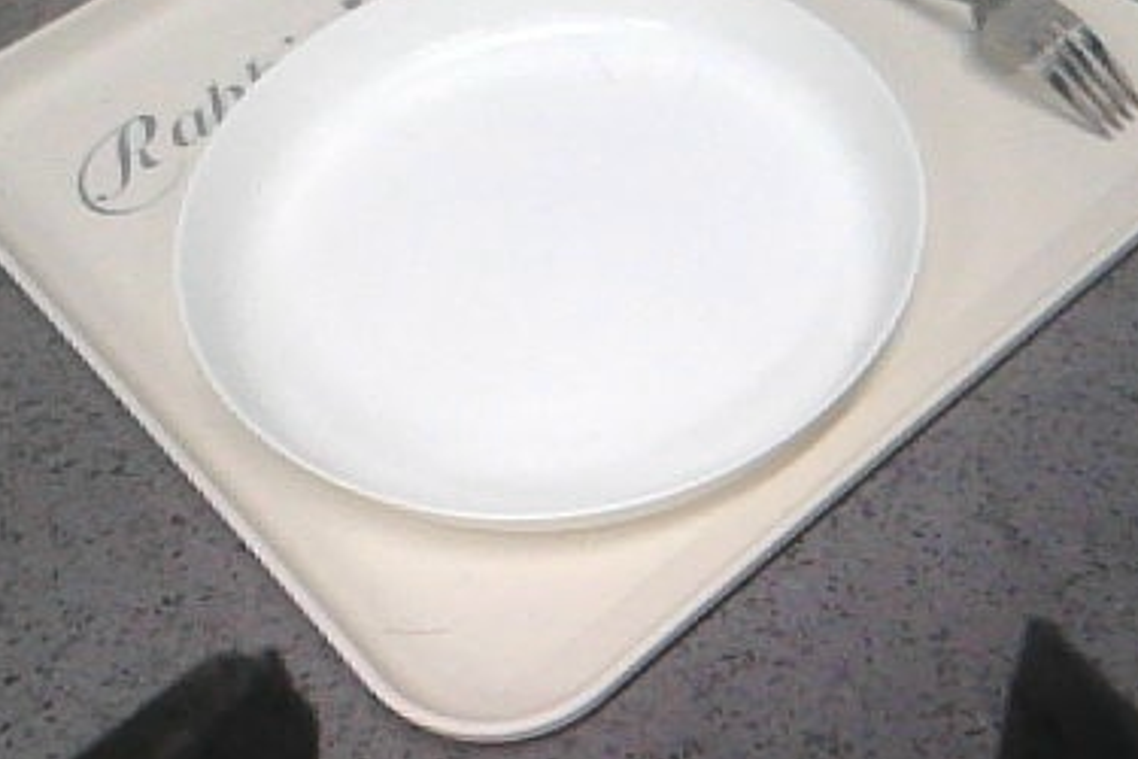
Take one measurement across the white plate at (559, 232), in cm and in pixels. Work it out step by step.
True size ≈ 18.0 cm
Edge pixels: (180, 239), (921, 239)
Size in the image = 921 - 180 = 741 px
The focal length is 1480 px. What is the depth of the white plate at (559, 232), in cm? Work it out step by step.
Depth = focal length · true size / size in the image = 1480 · 18.0 / 741 = 36.0 cm
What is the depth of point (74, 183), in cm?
40.6
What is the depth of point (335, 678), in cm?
31.9
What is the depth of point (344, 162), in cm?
39.8
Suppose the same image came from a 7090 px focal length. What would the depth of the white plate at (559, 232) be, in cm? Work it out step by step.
Depth = focal length · true size / size in the image = 7090 · 18.0 / 741 = 172.2 cm
